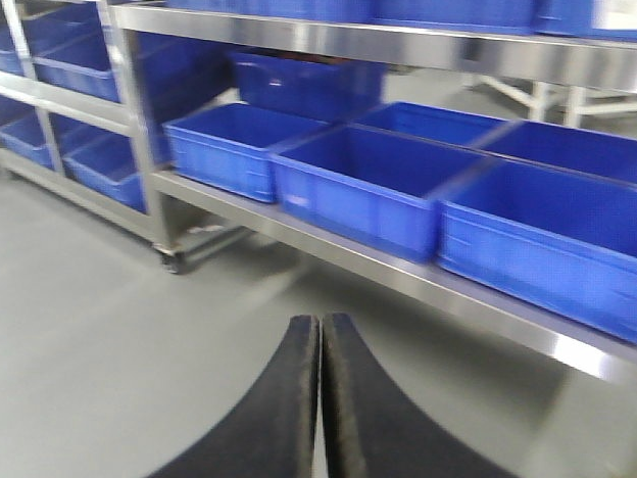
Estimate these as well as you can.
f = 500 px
Question: For my depth test, please say which of the steel rack seen at (328,42) and pixel (71,377) is the farther object.
Answer: pixel (71,377)

Question: What distance is the blue bin seen at (363,184) from the camera at?
Answer: 1.13 m

Question: Could you estimate how far pixel (264,191) is from the camera?
Answer: 1.40 m

